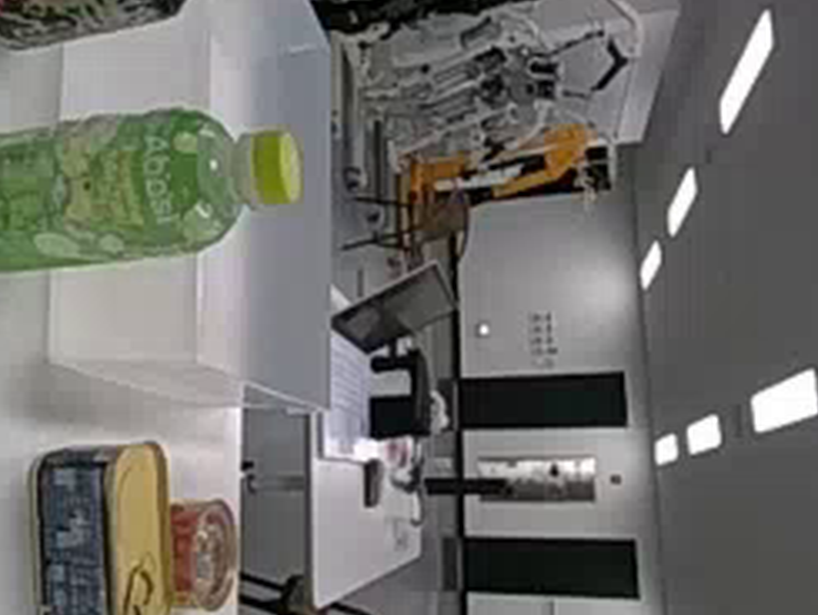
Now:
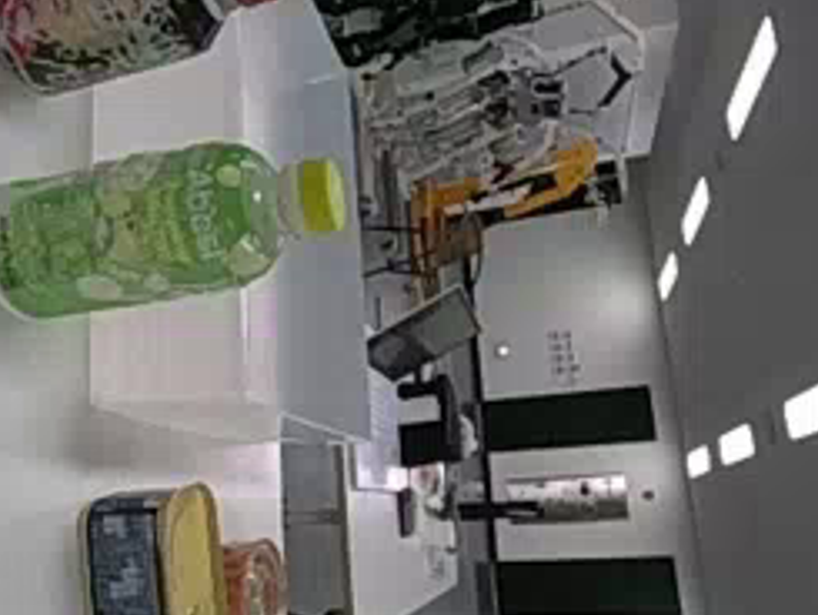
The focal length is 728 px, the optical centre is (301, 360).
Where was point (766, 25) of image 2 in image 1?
[765, 19]
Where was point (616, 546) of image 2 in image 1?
[581, 527]
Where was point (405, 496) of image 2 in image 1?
[372, 467]
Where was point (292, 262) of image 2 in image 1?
[258, 231]
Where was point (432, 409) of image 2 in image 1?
[403, 383]
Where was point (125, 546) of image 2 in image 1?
[73, 498]
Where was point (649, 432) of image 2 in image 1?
[621, 418]
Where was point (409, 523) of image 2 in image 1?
[374, 494]
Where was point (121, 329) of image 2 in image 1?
[79, 287]
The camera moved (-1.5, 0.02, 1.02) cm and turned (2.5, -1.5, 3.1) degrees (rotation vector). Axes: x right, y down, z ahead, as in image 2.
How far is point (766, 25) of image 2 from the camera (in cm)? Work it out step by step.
Same point in image 1: (765, 19)
Lens distortion: small
Corrected for the turn = (765, 19) rotated by (-2.5, 1.5, -3.1) degrees = (764, 27)
Parallax in x = 764 - 766 = -2 px, too small to triangulate
Depth ≈ 496.4 cm
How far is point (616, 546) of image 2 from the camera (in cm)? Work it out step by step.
Same point in image 1: (581, 527)
Lens distortion: small
Corrected for the turn = (581, 527) rotated by (-2.5, 1.5, -3.1) degrees = (616, 546)
Parallax in x = 616 - 616 = 0 px, too small to triangulate
Depth ≈ 847.0 cm
